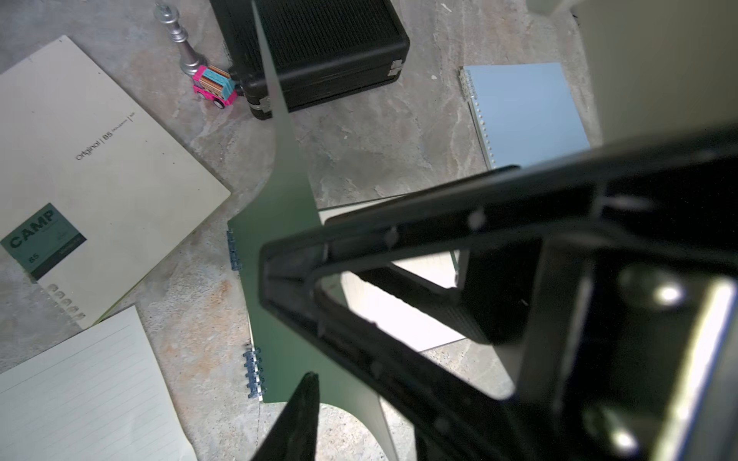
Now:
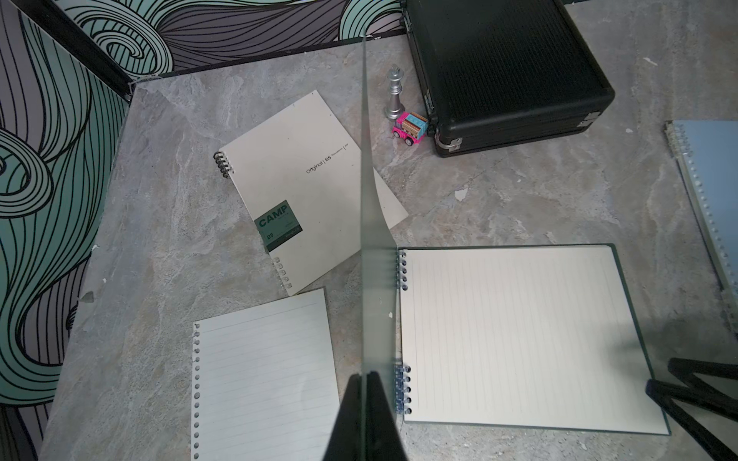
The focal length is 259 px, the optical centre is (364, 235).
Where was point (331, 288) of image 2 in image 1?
[148, 301]
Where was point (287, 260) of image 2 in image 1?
[70, 285]
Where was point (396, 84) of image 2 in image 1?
[175, 28]
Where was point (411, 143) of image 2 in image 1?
[221, 105]
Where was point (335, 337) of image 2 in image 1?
[164, 356]
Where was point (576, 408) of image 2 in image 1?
[410, 335]
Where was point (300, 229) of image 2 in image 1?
[82, 239]
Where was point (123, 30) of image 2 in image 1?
out of view
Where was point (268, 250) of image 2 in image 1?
[35, 278]
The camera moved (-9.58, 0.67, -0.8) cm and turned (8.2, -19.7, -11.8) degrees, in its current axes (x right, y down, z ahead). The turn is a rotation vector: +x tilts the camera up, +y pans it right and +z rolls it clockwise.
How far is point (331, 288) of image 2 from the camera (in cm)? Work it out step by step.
In image 1: (148, 301)
Lens distortion: small
With the camera's turn undone = (148, 301) rotated by (-8.2, 19.7, 11.8) degrees = (254, 294)
Disparity in x = 254 - 331 = -77 px
Pixels from centre = 254 - 364 = -110 px
Depth = (focal length · move right - pixels from centre · move ahead) / disparity = (259 · (-9.58) - (-110) · (-0.8)) / (-77) = (-2481.22 - 88) / (-77) = -2569.22 / (-77) = 33.4 cm
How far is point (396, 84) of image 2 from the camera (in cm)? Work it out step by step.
In image 1: (175, 28)
Lens distortion: small, but non-square pixels can throw off triangulation
Estimated depth ≈ 35.6 cm
